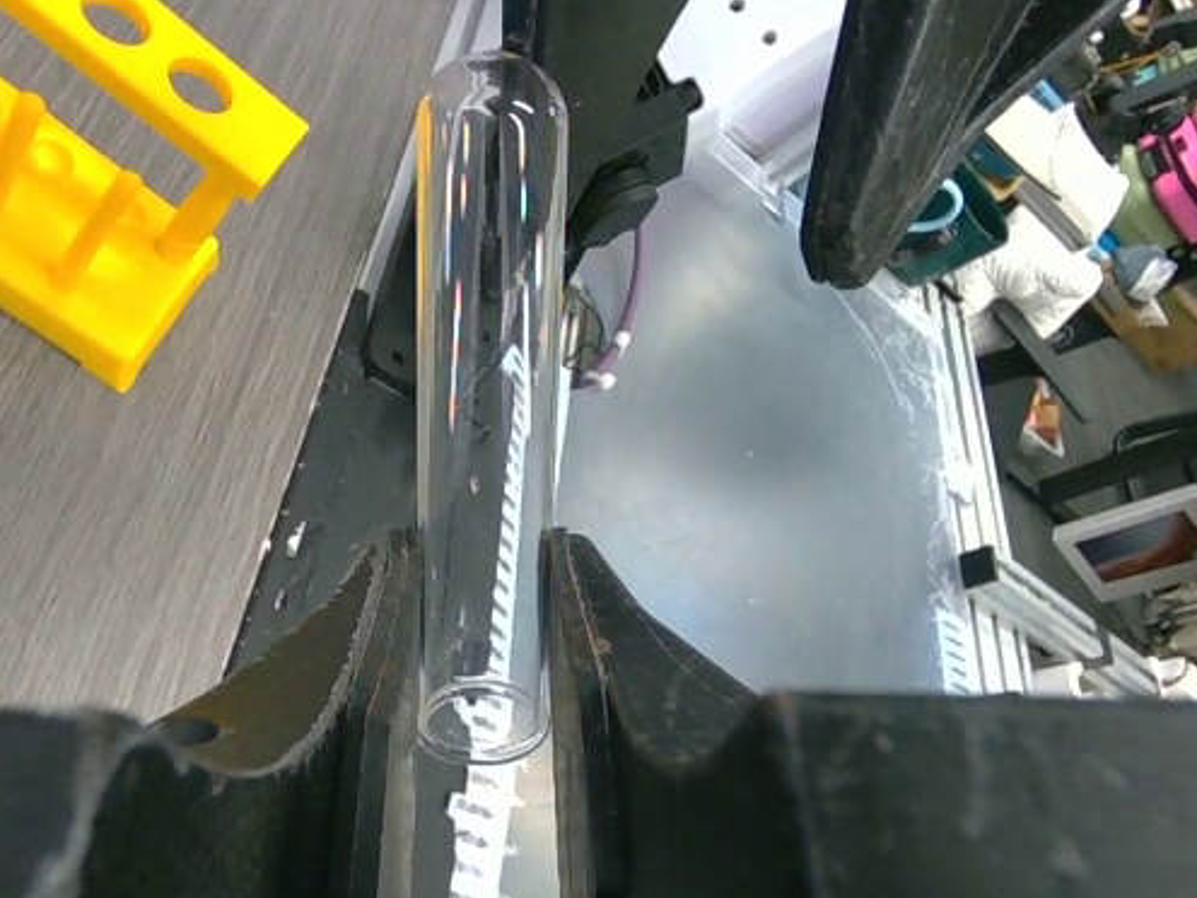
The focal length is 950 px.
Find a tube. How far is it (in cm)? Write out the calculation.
Position in the image: (493, 117)
Endpoints: (492, 54), (492, 761)
Span in the image = 761 - 54 = 707 px
Real span: about 10.1 cm
Distance = focal length * real span / span in the image = 950 * 10.1 / 707 = 13.6 cm
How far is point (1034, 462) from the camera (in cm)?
334.4
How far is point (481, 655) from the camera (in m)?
0.138
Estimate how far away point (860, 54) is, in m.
0.101
